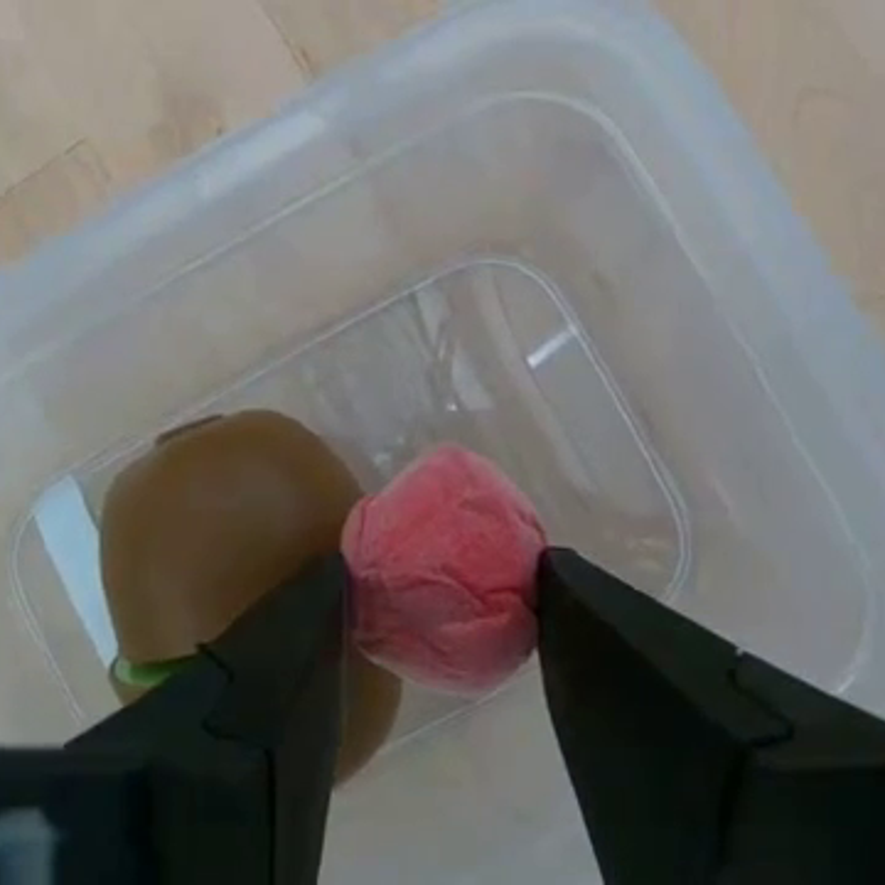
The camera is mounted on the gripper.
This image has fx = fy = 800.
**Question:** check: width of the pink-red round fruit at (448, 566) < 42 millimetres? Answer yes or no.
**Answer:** yes

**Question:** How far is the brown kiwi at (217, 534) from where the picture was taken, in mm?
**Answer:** 117 millimetres

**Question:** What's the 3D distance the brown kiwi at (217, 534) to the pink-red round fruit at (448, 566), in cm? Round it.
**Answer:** 4 centimetres

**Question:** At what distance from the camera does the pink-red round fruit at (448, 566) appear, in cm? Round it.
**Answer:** 10 centimetres

